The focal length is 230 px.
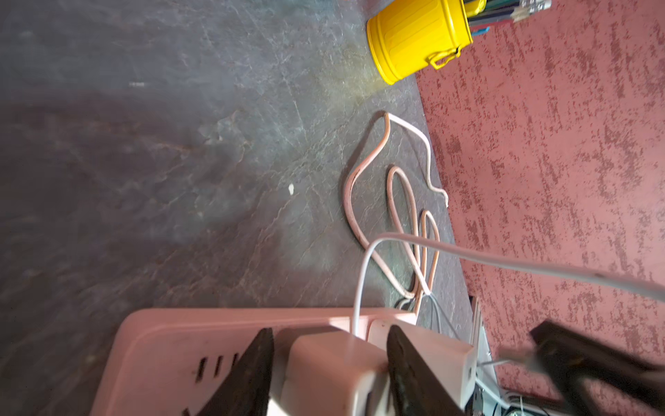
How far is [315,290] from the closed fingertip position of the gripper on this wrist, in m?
0.08

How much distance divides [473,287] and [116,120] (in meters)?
0.77

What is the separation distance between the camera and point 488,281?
61.6 cm

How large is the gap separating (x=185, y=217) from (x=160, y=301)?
0.04 metres

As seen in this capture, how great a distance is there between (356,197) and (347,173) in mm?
26

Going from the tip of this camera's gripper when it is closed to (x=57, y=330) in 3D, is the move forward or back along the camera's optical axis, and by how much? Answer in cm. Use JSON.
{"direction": "back", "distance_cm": 1.7}

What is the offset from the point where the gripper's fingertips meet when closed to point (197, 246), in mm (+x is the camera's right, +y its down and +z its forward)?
(-66, -31, 22)

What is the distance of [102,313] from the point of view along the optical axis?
8.7 centimetres

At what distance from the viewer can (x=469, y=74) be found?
0.52 m

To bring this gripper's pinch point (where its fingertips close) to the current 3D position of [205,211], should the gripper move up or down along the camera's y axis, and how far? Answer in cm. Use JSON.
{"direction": "up", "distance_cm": 4.8}

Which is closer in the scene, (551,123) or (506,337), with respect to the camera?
(551,123)

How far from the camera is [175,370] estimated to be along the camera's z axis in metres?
0.08

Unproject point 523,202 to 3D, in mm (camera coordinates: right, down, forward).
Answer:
(438, -7, 528)

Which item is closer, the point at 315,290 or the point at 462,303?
the point at 315,290

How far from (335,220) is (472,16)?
11.09 inches

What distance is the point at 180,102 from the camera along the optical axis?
12.3cm

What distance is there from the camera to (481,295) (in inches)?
25.04

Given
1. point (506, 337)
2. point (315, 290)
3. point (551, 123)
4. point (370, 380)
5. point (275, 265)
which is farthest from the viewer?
point (506, 337)

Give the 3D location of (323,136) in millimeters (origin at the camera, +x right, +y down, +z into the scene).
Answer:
(-6, -60, 215)

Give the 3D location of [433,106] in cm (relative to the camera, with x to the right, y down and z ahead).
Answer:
(25.6, -23.0, 57.6)

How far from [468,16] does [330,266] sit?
1.022 ft

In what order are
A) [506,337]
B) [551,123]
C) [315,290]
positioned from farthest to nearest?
1. [506,337]
2. [551,123]
3. [315,290]

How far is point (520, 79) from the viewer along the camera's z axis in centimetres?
47.6

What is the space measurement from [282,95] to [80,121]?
11.9cm

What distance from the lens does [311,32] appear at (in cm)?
22.6

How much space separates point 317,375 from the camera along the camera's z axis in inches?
3.20

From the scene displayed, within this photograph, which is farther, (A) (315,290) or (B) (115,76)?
(A) (315,290)
